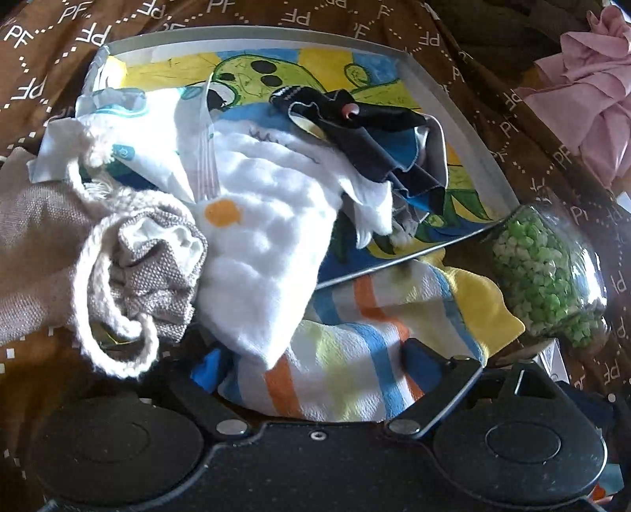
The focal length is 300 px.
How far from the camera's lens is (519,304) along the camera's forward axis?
211mm

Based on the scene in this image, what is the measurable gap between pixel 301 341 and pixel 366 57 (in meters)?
0.341

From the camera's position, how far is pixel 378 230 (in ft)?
0.532

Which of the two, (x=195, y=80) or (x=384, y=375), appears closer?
(x=384, y=375)

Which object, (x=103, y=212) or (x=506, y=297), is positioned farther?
(x=506, y=297)

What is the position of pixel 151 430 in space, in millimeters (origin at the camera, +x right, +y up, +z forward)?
(-38, -35, 51)

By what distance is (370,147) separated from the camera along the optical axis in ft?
0.425

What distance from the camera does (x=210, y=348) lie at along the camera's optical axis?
0.368ft

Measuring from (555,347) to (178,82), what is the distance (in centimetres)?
37.1

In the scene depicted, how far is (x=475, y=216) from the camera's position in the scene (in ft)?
0.861

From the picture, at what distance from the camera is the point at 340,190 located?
133mm

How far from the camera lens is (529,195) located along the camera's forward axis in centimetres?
29.6

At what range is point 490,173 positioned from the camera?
0.269 metres

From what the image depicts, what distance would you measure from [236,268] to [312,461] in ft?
0.251

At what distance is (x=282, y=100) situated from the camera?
134mm

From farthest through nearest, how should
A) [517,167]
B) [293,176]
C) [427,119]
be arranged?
[517,167]
[427,119]
[293,176]

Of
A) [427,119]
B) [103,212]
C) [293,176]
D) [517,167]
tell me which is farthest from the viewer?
[517,167]

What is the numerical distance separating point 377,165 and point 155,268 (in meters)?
0.104

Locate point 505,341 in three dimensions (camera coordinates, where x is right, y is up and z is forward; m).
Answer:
(0.116, -0.043, 0.154)

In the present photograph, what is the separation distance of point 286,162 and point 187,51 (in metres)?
0.209

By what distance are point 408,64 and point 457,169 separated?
16.6cm

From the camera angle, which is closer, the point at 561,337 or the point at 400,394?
the point at 400,394

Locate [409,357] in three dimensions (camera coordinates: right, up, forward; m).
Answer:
(0.044, -0.042, 0.137)
